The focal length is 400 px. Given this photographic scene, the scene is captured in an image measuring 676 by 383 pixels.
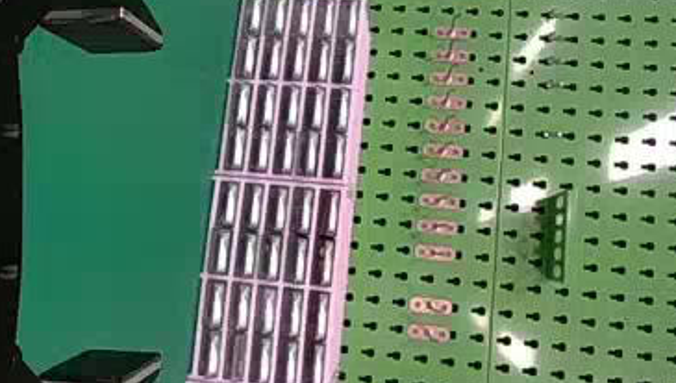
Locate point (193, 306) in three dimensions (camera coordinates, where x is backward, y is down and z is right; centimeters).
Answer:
(-63.4, 18.1, -22.6)

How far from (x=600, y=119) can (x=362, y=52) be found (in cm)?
44.4

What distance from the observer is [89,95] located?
0.41 m

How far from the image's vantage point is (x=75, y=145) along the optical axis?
0.39m

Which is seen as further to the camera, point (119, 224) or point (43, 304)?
point (119, 224)

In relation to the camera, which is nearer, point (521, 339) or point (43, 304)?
point (43, 304)

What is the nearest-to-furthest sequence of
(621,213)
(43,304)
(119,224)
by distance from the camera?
(43,304) → (119,224) → (621,213)

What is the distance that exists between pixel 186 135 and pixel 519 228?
0.57m

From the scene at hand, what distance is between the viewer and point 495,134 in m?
0.72

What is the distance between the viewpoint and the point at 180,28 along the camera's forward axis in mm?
550

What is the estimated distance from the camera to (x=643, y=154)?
67.3cm

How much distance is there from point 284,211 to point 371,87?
29.7 centimetres

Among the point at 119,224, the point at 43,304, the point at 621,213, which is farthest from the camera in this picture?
the point at 621,213

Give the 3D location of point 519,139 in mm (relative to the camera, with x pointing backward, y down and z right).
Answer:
(-706, -94, 328)

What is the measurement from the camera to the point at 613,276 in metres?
0.66

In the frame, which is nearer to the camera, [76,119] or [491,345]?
[76,119]

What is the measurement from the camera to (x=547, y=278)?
671mm

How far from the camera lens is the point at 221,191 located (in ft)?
2.19

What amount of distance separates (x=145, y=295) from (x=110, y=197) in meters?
0.14

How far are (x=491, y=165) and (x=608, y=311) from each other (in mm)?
322

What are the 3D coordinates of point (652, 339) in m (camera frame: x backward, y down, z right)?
(-0.640, 0.252, 0.535)

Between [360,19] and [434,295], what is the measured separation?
0.50 m

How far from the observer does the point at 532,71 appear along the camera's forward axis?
0.72 m
